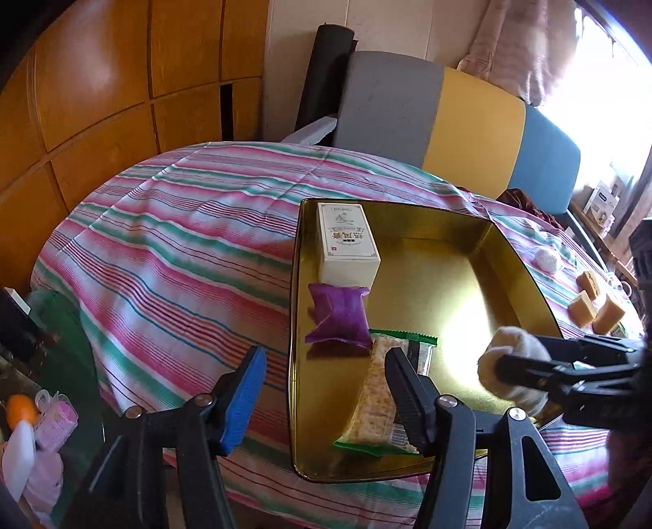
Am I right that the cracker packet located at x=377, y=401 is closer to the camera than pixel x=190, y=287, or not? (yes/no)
Yes.

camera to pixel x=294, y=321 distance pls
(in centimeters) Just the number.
17.0

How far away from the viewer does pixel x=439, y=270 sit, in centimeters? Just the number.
29.4

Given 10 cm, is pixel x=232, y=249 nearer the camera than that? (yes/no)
No.

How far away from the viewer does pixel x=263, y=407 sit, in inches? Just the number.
6.9

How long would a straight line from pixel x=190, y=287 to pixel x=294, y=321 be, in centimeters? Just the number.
14.8

